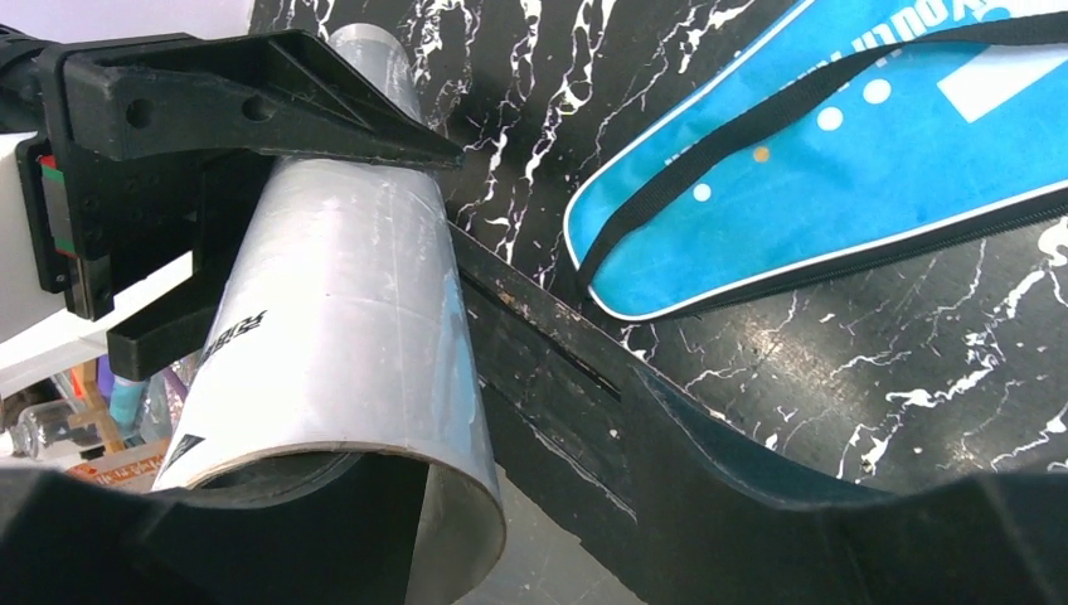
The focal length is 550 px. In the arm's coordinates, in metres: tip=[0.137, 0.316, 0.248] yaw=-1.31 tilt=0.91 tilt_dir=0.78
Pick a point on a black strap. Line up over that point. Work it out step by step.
Black strap: at (1035, 30)
Going straight down, the gripper lands at: (528, 381)
Error right in the picture ~ 0.133 m
Error up in the picture ~ 0.136 m
Picture right, in the arm's axes = (cos(yaw), sin(yaw)) = (cos(-1.31), sin(-1.31)) = (0.258, -0.966)
Picture up, in the arm's axes = (-sin(yaw), cos(yaw)) = (0.966, 0.258)
Move = error right * picture right + error up * picture up = 0.133 * (0.258, -0.966) + 0.136 * (0.966, 0.258) = (0.166, -0.093) m
Target = tip + move = (0.137, 0.316) + (0.166, -0.093) = (0.303, 0.223) m
Distance to move = sqrt(0.166**2 + (-0.093)**2) = 0.190 m
Lined up before the move (within 0.02 m)? 0.190 >= 0.02, so no
